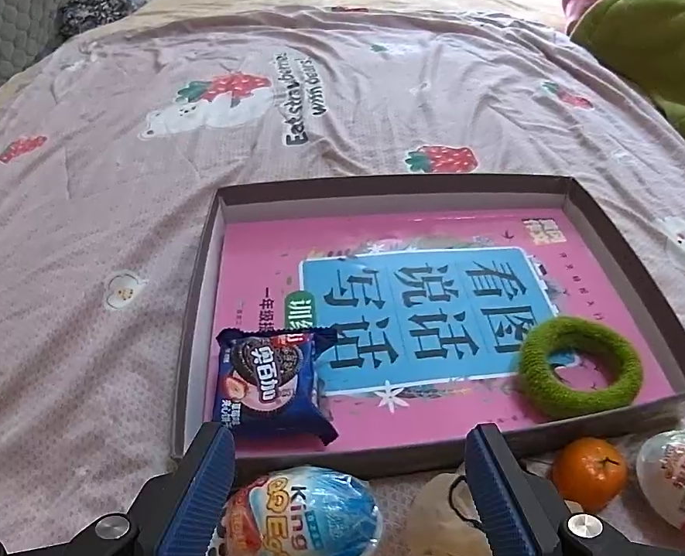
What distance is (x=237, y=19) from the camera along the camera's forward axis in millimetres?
765

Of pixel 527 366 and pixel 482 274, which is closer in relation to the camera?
pixel 527 366

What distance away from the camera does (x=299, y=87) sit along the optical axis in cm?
54.9

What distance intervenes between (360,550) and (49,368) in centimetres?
22.2

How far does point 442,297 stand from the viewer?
1.020ft

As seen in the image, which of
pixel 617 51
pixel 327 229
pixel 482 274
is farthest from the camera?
pixel 617 51

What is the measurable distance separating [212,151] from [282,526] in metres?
0.376

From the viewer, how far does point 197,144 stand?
0.459 metres

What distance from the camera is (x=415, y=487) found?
21.6cm

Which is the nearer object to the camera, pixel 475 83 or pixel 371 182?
pixel 371 182

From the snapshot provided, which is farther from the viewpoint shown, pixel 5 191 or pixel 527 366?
pixel 5 191

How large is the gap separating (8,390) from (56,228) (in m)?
0.171

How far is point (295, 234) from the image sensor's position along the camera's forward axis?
360 millimetres

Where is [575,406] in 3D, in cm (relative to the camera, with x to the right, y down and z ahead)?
(12.4, 6.7, 22.6)

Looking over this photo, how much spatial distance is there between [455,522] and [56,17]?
136.1cm

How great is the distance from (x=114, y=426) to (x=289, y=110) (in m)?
0.388

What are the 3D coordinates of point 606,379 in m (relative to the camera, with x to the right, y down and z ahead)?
(0.162, 0.060, 0.256)

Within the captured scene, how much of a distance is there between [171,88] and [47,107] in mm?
193

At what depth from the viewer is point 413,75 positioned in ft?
1.920

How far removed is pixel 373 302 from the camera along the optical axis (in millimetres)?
308

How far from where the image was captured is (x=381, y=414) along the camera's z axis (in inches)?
9.79

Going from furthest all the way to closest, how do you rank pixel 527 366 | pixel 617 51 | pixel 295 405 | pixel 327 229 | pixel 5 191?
pixel 617 51, pixel 5 191, pixel 327 229, pixel 527 366, pixel 295 405

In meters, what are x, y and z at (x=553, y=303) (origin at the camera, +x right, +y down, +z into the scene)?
(0.145, 0.016, 0.307)
